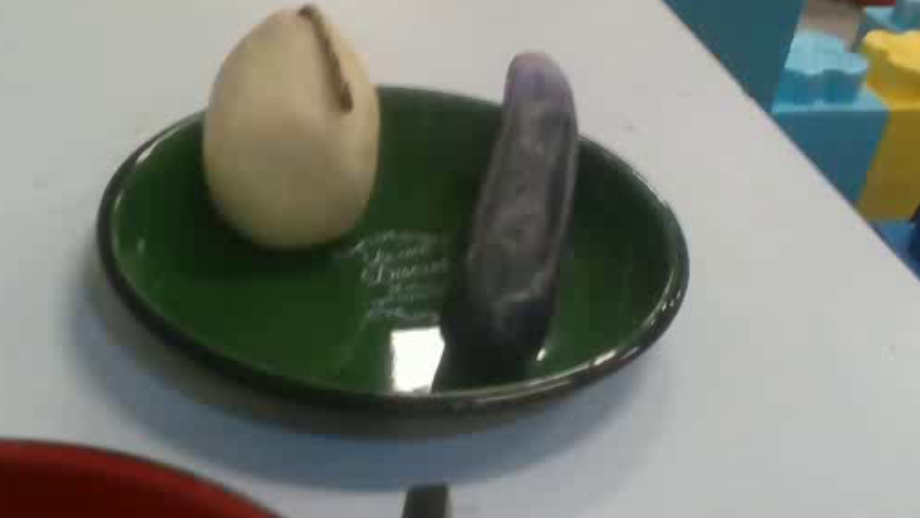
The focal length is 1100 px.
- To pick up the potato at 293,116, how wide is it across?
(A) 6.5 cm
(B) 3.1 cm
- A
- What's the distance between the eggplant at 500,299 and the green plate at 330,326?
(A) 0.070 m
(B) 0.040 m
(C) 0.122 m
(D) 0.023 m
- A
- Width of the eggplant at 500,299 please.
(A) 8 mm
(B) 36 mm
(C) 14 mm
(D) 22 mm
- B
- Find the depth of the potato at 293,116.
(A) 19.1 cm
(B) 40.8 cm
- B
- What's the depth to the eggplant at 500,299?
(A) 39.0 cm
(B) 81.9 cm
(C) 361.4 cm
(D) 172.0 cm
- A
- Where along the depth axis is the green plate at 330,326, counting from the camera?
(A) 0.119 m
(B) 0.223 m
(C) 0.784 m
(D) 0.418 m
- D
